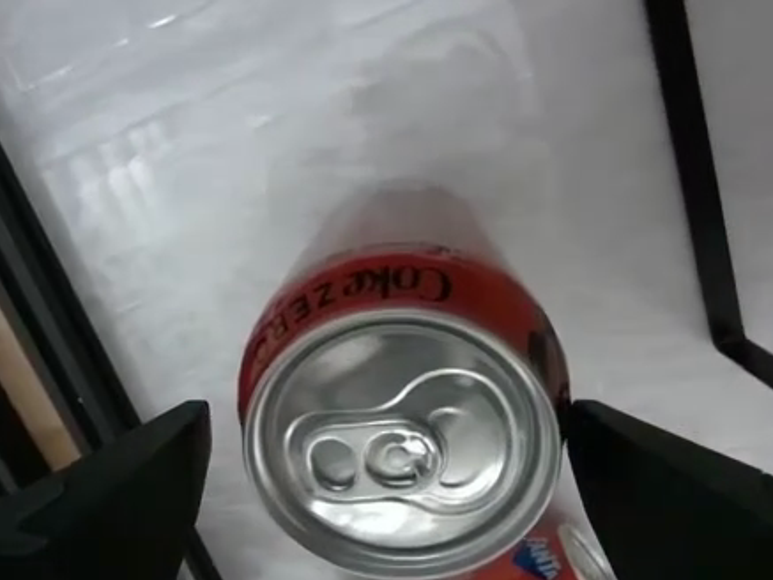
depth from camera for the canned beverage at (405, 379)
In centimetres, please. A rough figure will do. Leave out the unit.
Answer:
10
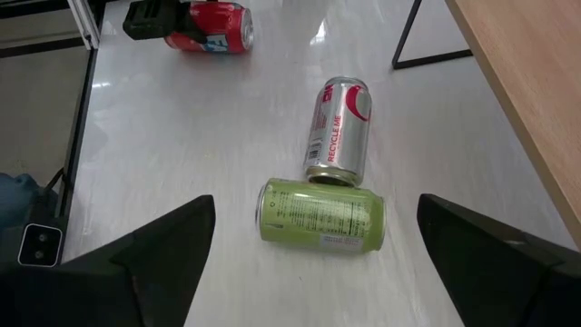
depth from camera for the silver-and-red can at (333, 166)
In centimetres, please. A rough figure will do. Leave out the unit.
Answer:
29
